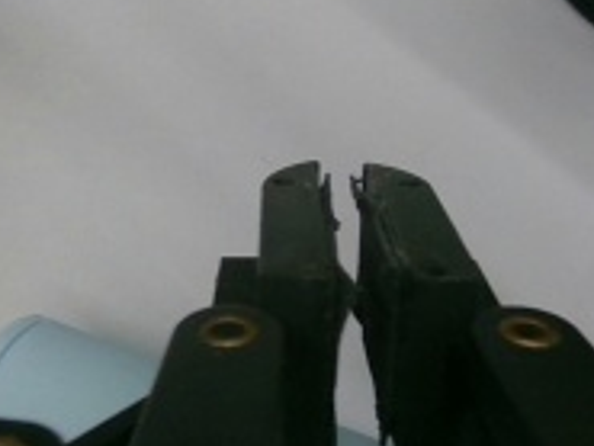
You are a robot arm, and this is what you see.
What's the depth to the spot at 200,357?
A: 22.8in
B: 2.5in
C: 11.0in
D: 5.3in
=> B: 2.5in
What's the depth to the spot at 1,56?
A: 7.2in
B: 4.9in
=> A: 7.2in
What's the depth to the spot at 78,107?
A: 3.3in
B: 4.8in
C: 7.0in
D: 2.2in
=> C: 7.0in
